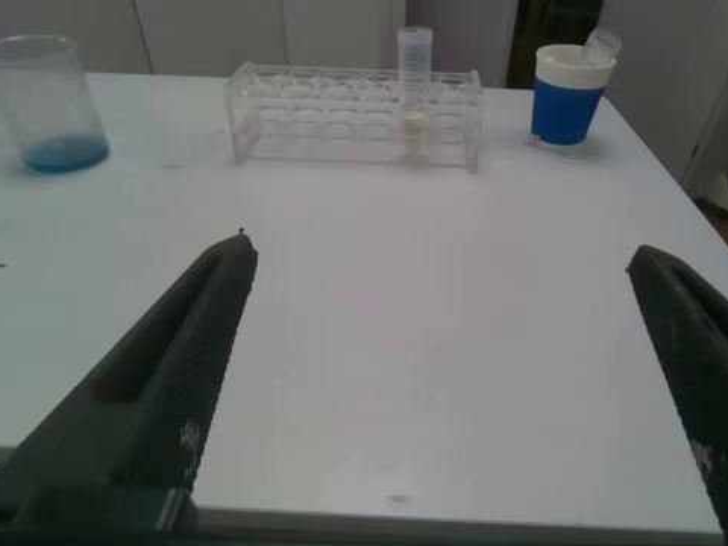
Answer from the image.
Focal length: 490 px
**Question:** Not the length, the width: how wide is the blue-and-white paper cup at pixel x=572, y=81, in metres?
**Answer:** Probably around 0.062 m.

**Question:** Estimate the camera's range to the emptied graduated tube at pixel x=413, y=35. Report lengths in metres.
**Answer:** Close to 0.425 m.

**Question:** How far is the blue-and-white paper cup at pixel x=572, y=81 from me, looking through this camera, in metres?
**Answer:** It's about 0.472 m away.

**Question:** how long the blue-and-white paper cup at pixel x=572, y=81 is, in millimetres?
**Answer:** 99 mm.

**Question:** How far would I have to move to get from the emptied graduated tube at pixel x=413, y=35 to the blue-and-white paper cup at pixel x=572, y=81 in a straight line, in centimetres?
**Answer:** About 16.3 cm, straight-line.

